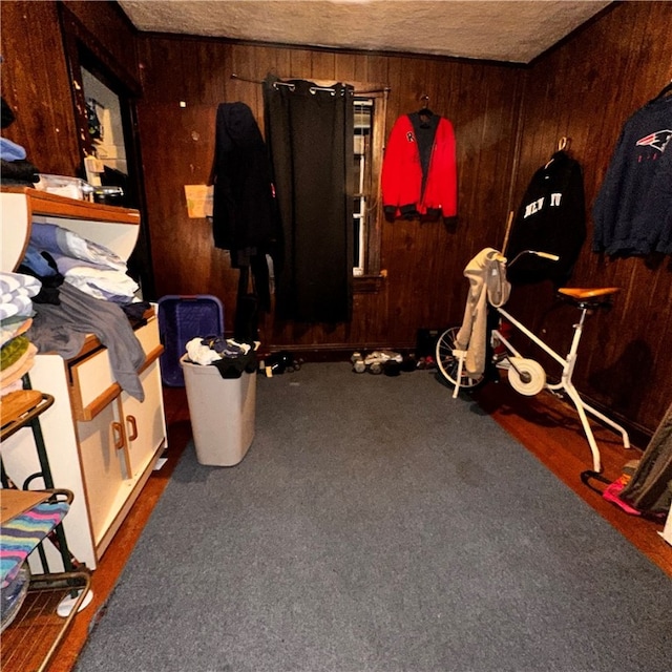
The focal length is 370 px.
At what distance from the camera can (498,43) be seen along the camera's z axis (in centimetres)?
263

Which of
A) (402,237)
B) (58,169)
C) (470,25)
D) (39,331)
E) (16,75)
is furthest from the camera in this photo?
(402,237)

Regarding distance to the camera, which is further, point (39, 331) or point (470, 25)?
point (470, 25)

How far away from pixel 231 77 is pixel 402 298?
6.92ft

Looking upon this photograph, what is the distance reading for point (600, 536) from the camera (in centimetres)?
145

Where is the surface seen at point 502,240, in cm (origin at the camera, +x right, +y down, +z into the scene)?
(146, -83, 327)

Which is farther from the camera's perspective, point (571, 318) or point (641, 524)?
point (571, 318)

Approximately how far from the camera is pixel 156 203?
281cm

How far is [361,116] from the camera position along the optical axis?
293 cm

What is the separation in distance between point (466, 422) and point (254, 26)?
2.89 metres

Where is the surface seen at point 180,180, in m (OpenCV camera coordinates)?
(-1.17, -1.17, 2.79)

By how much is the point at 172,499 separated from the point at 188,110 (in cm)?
258

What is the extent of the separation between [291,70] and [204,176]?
3.26 ft

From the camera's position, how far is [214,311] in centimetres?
277

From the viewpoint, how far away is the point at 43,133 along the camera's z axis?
1.52 metres

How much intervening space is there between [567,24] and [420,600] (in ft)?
10.9

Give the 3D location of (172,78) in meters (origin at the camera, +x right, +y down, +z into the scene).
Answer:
(-1.15, -1.81, 2.63)

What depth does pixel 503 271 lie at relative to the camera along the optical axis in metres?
2.29

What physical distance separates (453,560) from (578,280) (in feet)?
6.74

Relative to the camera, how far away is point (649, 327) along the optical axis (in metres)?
2.03

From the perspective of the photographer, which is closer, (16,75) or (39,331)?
(39,331)

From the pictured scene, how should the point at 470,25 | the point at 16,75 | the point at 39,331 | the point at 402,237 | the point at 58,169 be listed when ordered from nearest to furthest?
the point at 39,331 < the point at 16,75 < the point at 58,169 < the point at 470,25 < the point at 402,237

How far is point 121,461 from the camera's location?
4.98 ft
